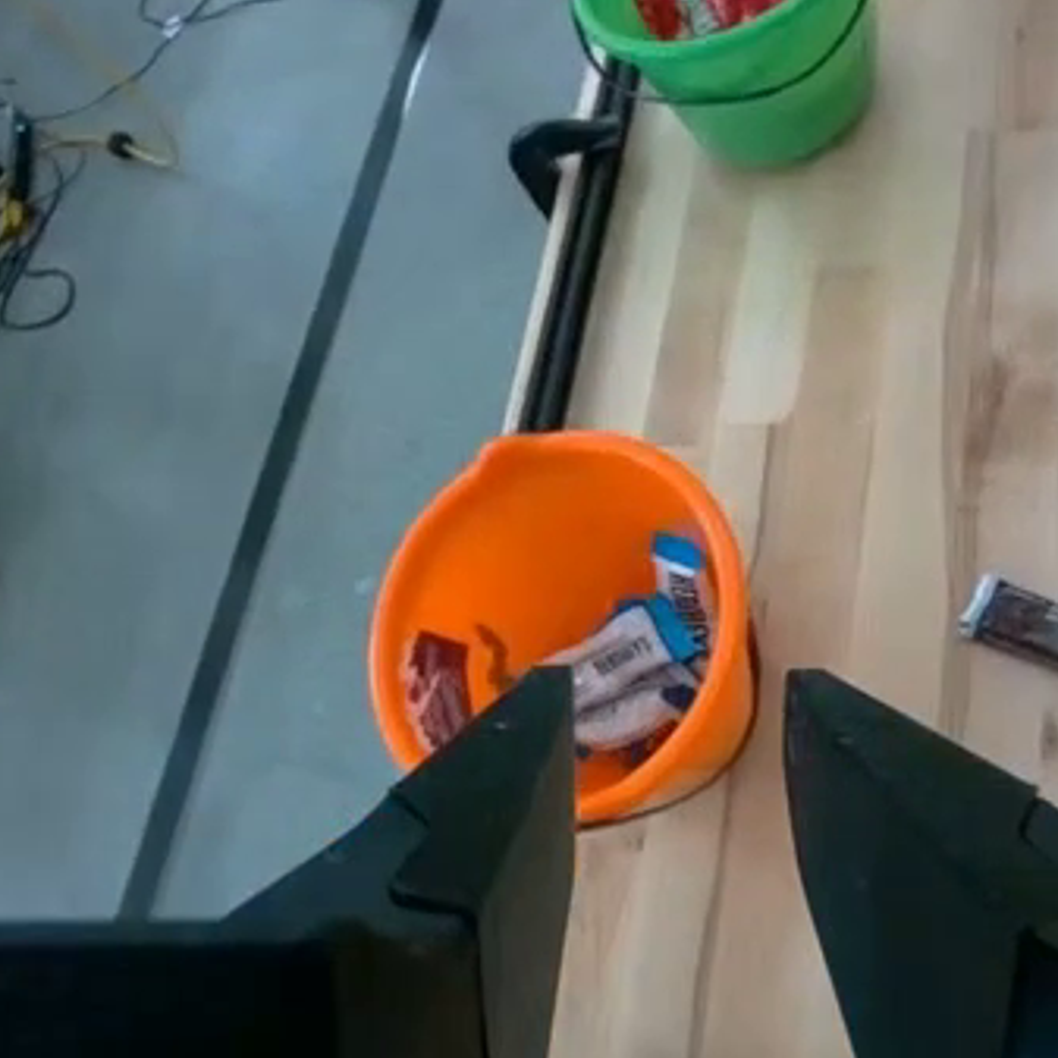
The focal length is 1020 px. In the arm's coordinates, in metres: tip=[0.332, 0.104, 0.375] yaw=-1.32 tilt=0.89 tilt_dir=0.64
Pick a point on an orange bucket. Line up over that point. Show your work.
Orange bucket: pixel (522, 557)
Where the gripper would land: (1006, 946)
Gap right in the image ≈ -0.187 m
Gap up in the image ≈ 0.178 m
Image right, in the arm's axes = (cos(yaw), sin(yaw)) = (cos(-1.32), sin(-1.32)) = (0.248, -0.969)
Image up, in the arm's axes = (-sin(yaw), cos(yaw)) = (0.969, 0.248)
Move = gap right · image right + gap up · image up = -0.187 · (0.248, -0.969) + 0.178 · (0.969, 0.248) = (0.126, 0.225) m
Goal = tip + move = (0.332, 0.104) + (0.126, 0.225) = (0.458, 0.329) m
Length of the move = √(0.126² + 0.225²) = 0.258 m
Already lined up (within 0.02 m)? 0.258 ≥ 0.02, so no
